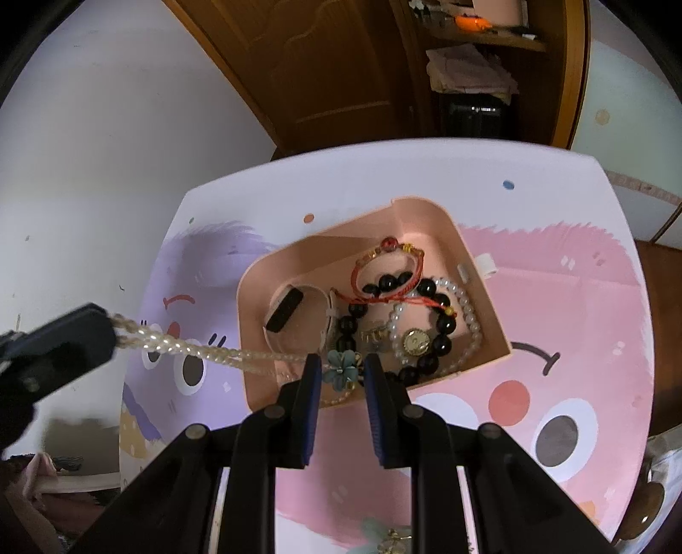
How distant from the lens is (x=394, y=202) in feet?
0.600

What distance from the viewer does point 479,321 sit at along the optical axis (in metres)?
0.167

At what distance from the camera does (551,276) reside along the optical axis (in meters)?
0.165

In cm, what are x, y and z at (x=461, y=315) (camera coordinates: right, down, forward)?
(9.0, 1.7, 18.1)

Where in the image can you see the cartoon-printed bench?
(576,320)

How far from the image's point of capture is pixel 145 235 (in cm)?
71.2

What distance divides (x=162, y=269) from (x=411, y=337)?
38.1 centimetres

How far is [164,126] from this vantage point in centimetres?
67.9

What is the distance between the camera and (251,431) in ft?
0.220

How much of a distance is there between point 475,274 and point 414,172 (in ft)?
0.492

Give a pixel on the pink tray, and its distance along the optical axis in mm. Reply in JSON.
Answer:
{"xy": [473, 275], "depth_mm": 151}

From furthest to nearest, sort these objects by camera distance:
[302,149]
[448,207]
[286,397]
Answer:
[302,149] → [448,207] → [286,397]

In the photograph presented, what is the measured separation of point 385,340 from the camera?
18.8 cm

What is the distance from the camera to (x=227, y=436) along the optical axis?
6.9cm

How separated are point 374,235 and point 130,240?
2.851 ft

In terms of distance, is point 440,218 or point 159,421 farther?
point 159,421

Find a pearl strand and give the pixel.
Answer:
[205,352]

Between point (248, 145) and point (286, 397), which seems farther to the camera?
point (248, 145)

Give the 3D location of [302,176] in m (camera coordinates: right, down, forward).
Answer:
(-0.048, -0.144, 0.297)

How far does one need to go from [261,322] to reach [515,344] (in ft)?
0.683
